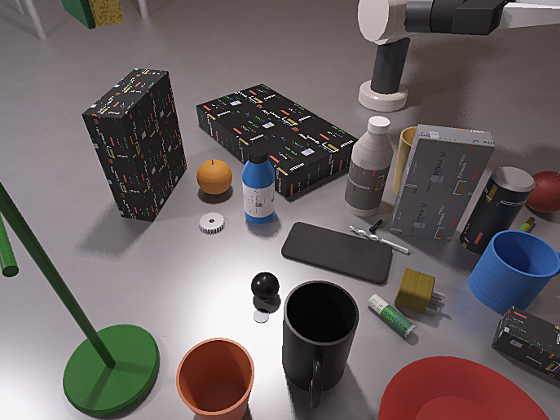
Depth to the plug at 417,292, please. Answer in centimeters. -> 49cm.
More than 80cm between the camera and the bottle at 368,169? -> Nope.
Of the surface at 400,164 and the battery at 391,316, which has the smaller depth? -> The battery at 391,316.
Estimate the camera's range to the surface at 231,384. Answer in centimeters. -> 43cm.
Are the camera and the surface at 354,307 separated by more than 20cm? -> Yep.
